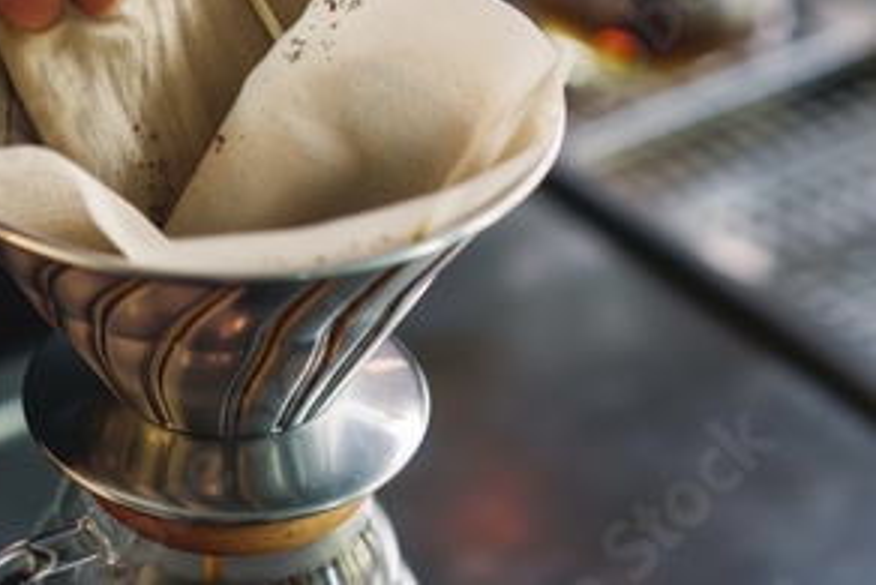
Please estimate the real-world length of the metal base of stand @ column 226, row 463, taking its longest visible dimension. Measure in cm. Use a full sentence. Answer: In real life, the metal base of stand @ column 226, row 463 is about 7 cm long.
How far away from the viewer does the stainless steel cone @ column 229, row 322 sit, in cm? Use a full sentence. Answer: The distance between the lens and the stainless steel cone @ column 229, row 322 is 50 cm.
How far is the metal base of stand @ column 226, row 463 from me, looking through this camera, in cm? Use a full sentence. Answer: The camera is separated from the metal base of stand @ column 226, row 463 by 53 cm.
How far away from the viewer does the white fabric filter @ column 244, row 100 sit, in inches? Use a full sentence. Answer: Relative to the camera, the white fabric filter @ column 244, row 100 sits at a depth of 22 in.
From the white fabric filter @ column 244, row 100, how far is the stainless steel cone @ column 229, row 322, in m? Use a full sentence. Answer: The direct distance between the white fabric filter @ column 244, row 100 and the stainless steel cone @ column 229, row 322 works out to 0.08 m.
